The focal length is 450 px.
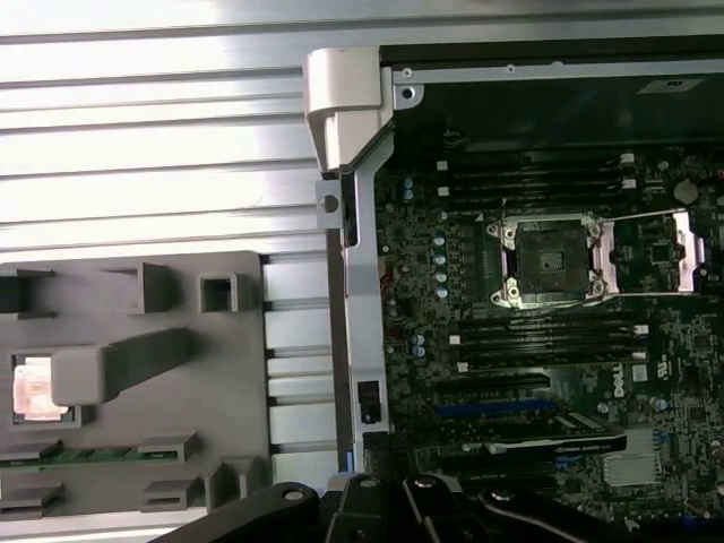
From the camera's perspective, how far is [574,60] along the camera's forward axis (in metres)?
0.21

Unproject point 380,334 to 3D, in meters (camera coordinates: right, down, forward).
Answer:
(0.010, 0.027, 0.208)

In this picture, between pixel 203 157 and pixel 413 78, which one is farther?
pixel 203 157

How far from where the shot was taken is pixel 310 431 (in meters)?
0.37

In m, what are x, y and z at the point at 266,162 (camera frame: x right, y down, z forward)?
(-0.079, -0.097, 0.381)

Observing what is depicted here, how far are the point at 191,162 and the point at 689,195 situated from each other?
412 mm

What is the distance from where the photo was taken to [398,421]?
0.36 m

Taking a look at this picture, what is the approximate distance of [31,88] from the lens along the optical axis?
14.92 inches

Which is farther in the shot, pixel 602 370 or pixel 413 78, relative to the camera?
pixel 602 370

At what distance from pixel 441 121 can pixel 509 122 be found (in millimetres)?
47

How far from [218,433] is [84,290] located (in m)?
0.16

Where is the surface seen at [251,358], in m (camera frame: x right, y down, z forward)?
(-0.089, 0.068, 0.371)

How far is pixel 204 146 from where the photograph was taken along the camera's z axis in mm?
380

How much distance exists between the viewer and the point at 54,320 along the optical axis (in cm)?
36.8

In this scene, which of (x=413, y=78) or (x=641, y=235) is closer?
(x=413, y=78)

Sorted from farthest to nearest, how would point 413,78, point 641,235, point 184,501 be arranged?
point 641,235
point 184,501
point 413,78

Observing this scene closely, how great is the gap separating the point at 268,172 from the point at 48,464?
0.933 ft

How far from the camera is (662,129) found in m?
0.33

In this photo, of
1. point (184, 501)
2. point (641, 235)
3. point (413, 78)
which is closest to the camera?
point (413, 78)

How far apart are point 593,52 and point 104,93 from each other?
0.37m

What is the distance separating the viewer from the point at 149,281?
341mm

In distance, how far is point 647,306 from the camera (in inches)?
14.31

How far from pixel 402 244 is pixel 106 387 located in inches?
8.87
